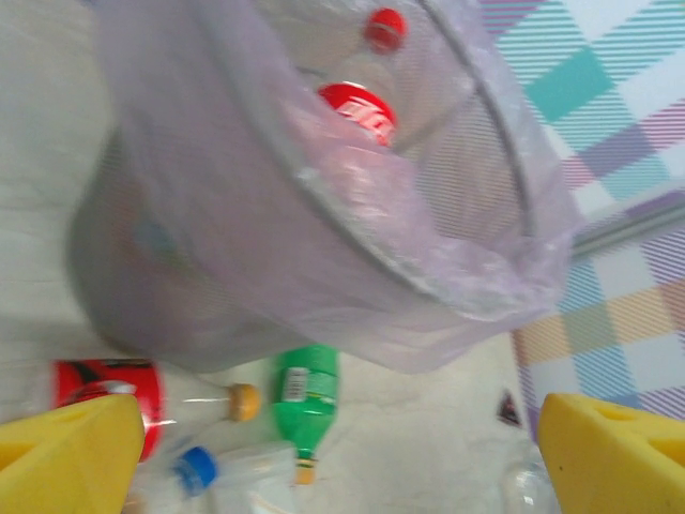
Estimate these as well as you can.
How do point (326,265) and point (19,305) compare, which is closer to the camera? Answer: Point (326,265).
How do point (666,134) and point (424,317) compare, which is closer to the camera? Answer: Point (424,317).
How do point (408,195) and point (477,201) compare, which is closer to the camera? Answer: Point (408,195).
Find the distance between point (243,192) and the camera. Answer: 6.0 inches.
